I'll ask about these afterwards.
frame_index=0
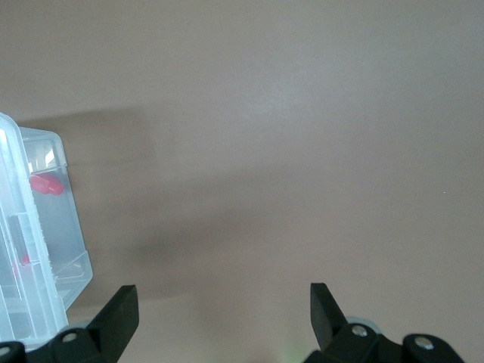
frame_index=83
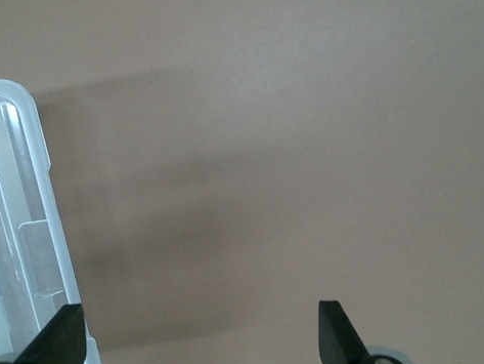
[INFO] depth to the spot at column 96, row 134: 57.6 centimeters
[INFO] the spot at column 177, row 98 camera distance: 57.0 centimeters
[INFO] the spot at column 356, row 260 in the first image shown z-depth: 63.1 centimeters
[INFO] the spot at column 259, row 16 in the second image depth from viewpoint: 55.0 centimeters
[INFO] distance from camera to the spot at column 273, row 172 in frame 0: 60.2 centimeters
